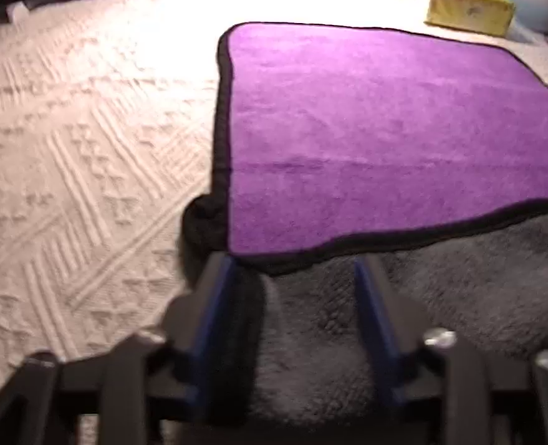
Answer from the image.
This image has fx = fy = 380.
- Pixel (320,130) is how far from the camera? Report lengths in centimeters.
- Looks like 19.8 cm.
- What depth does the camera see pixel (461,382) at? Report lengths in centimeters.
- Roughly 6.4 cm from the viewpoint.
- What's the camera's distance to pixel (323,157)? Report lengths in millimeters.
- 183 mm from the camera.
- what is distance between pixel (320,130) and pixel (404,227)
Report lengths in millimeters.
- That's roughly 73 mm.
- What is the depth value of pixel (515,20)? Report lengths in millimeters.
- Roughly 423 mm.
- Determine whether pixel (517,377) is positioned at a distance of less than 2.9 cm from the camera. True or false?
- False
